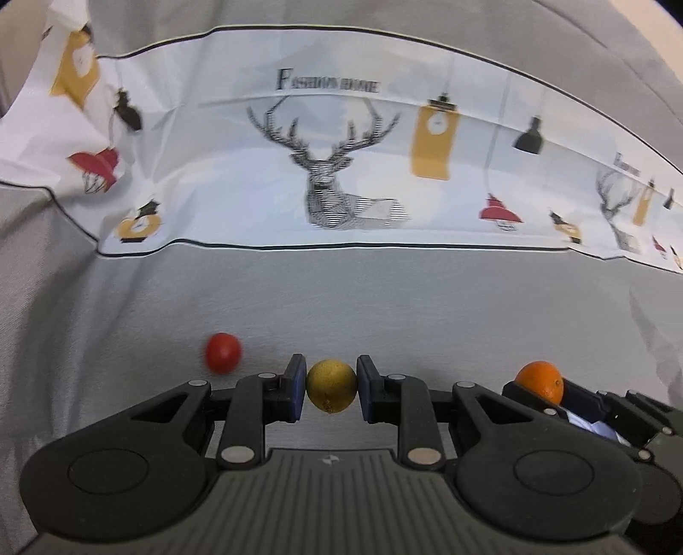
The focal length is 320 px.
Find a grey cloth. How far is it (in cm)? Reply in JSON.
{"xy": [383, 308], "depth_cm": 30.8}
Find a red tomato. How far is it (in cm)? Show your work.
Location: (223, 353)
Opposite edges: (223, 332), (223, 375)
Apparent size = 375 − 332 = 43 px
True size ≈ 3.5 cm
Distance = focal length × true size / apparent size = 320 × 3.5 / 43 = 26.0 cm
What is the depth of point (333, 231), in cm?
35.4
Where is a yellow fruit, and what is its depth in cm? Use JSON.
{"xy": [331, 391], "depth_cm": 13.4}
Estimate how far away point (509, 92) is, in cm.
34.5
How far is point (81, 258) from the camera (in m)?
0.237
